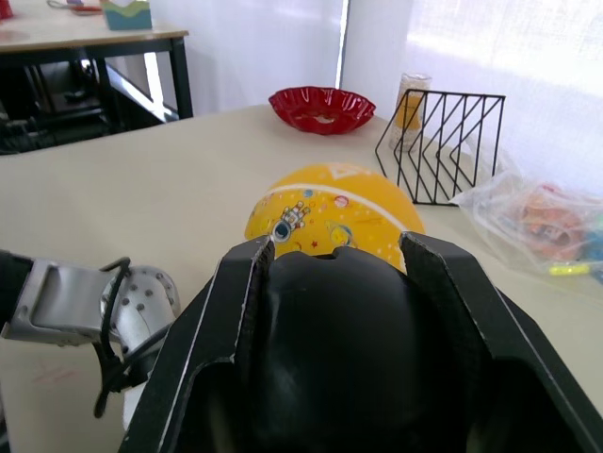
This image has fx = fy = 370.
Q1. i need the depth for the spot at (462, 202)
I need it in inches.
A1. ~21.7 in.

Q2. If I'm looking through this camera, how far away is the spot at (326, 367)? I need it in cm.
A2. ~6.3 cm.

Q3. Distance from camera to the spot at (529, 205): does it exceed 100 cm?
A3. No.

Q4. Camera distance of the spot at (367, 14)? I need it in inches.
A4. ~36.1 in.

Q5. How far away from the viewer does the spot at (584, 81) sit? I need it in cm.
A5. ~60.5 cm.

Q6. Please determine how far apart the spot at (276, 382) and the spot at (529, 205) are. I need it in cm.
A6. ~57.8 cm.

